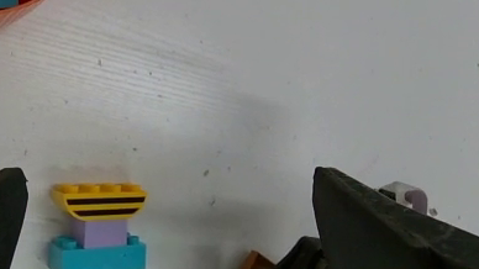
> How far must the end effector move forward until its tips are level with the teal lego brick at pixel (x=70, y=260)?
Approx. 2.1 in
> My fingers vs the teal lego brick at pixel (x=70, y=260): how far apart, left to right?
2.8 in to the left
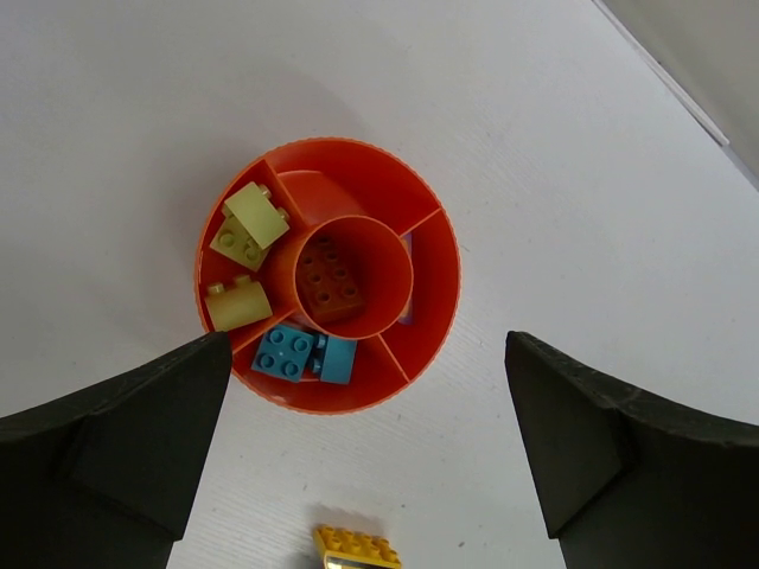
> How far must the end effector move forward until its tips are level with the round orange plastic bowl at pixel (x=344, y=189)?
Approx. 6.7 in
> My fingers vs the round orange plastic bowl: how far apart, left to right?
0.8 in to the left
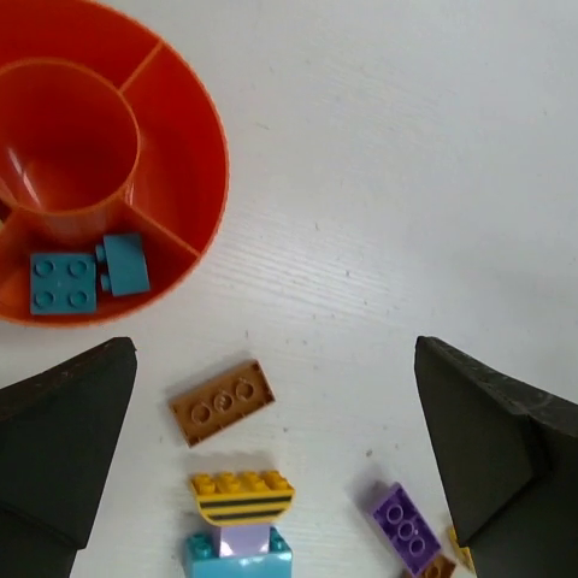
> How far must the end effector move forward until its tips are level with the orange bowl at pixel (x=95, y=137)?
Approx. 4.8 in
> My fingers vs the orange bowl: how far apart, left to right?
3.5 in to the left
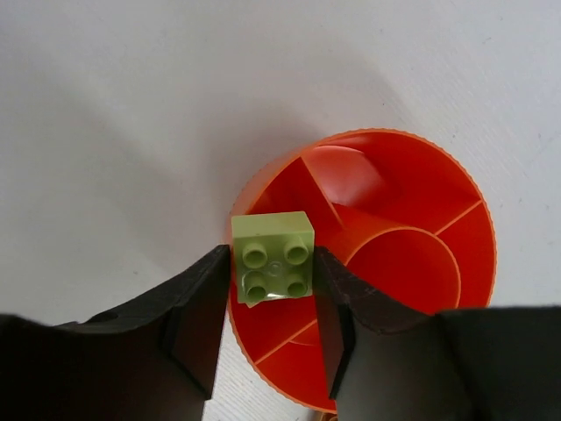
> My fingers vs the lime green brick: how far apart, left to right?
0.1 in to the right
